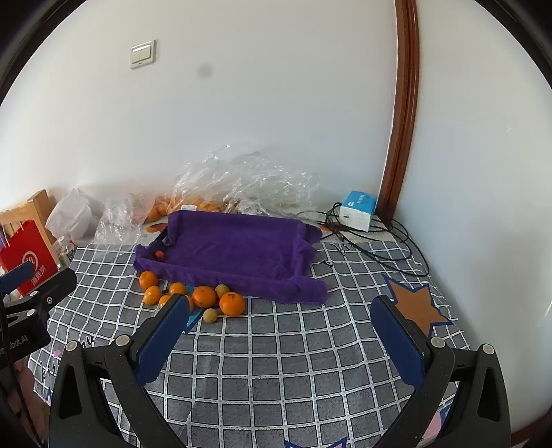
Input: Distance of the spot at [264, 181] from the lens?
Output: 22.4 inches
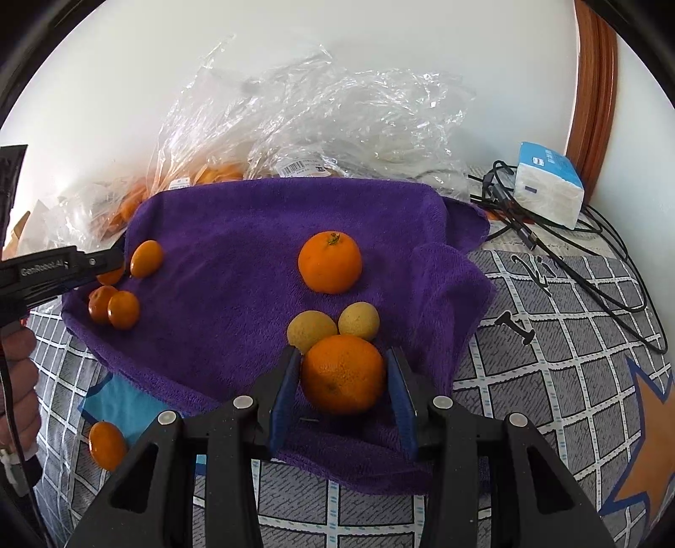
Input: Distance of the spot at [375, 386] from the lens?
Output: 4.1 inches
